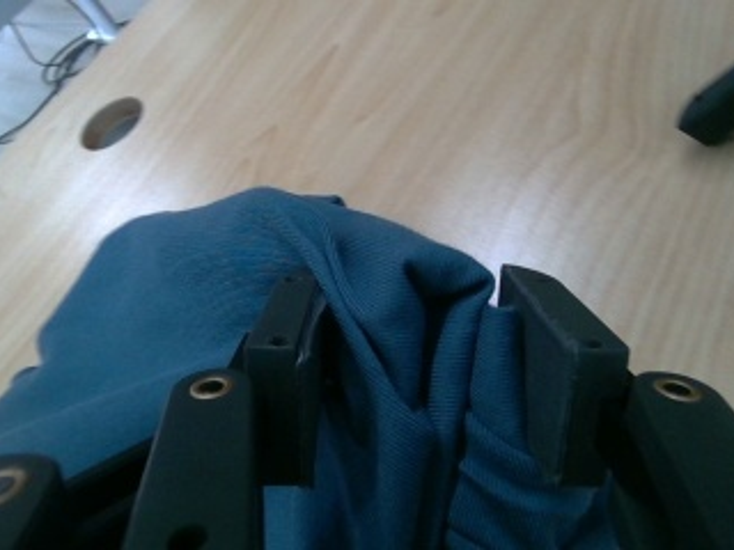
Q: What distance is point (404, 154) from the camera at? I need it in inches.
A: 9.7 in or so.
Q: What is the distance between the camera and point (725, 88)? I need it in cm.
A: It's 18.0 cm away.
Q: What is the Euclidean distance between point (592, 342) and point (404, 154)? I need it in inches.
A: The distance is about 7.4 in.
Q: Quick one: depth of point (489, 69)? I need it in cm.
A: The depth is 26.0 cm.
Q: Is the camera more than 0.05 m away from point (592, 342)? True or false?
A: True.
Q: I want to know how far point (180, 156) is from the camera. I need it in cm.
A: 30.0 cm from the camera.
